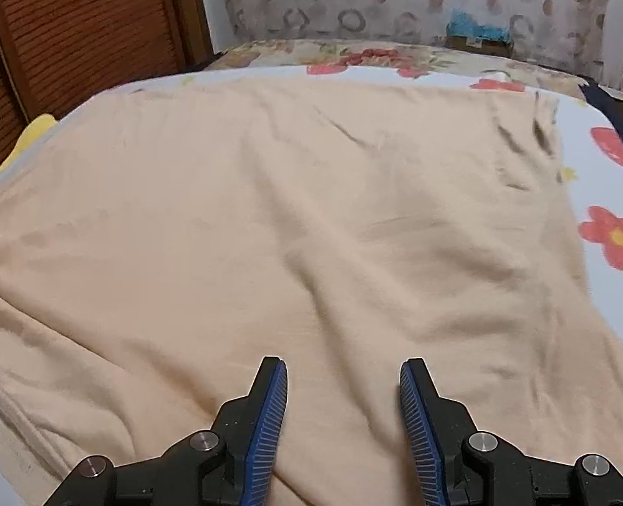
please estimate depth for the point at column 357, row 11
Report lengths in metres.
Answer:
1.81
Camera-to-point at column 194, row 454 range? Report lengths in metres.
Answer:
0.07
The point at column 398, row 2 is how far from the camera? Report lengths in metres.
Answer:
1.70
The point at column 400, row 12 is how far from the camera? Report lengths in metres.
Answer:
1.74
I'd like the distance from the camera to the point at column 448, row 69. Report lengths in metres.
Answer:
1.14
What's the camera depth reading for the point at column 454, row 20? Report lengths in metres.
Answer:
1.66
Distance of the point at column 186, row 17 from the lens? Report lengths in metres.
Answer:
1.23
